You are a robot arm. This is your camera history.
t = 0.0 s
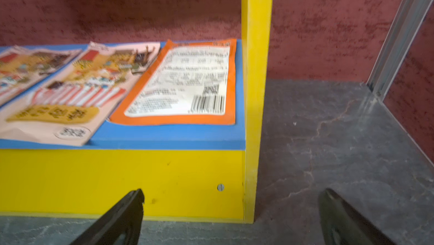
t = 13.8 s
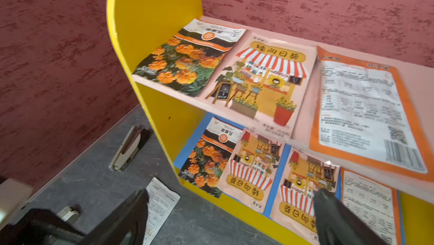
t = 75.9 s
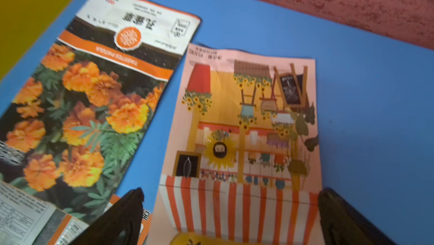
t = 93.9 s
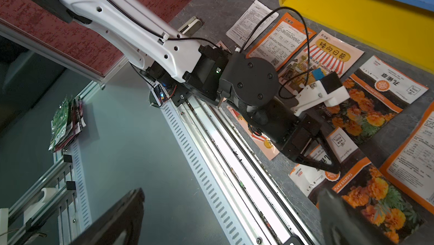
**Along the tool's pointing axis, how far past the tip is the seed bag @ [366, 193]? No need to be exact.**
0.13m

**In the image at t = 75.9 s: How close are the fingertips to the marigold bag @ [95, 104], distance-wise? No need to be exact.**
0.13m

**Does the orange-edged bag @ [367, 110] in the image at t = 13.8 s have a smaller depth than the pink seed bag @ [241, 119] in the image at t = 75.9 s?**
No

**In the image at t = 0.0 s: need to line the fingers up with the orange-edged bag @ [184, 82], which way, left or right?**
Left

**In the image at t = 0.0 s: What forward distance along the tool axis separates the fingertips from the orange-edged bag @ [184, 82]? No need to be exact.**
0.13m

